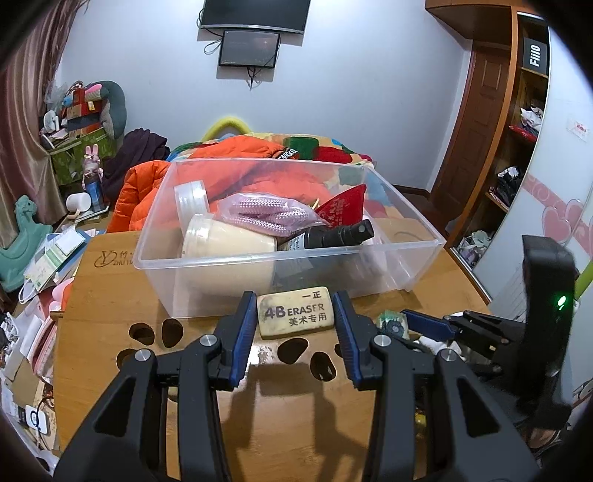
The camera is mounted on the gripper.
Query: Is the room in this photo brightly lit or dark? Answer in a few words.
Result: Brightly lit
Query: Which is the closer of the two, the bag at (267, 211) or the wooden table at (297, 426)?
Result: the wooden table
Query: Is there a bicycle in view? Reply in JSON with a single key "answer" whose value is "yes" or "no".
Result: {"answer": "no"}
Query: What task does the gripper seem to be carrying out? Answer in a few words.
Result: Moving a small bar-like item near a clear bin
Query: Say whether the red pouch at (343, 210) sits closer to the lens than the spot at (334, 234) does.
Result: Nope
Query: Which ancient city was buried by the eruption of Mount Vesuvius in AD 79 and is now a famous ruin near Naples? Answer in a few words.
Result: Pompeii
